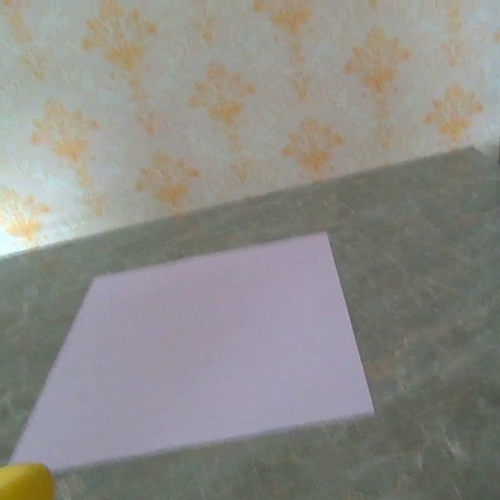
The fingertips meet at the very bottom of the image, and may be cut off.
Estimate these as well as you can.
**What's the forward offset of the lilac paper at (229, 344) from the fingertips along the tool axis? Reply in plain English.**
For the fingertips to be even with the lilac paper, the arm must advance 20.7cm.

**Left or right of the claw is the lilac paper? Reply in plain English.**
With the gripper as reference, the lilac paper sits to the left.

